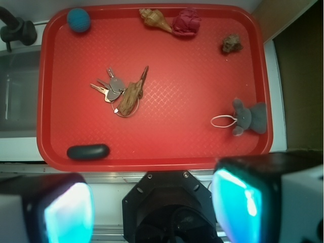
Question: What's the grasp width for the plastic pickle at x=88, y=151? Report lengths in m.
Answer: roughly 0.025 metres

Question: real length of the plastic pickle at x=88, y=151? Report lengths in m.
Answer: It measures roughly 0.069 metres.

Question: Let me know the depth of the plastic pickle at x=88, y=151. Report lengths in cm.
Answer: Close to 26.4 centimetres.

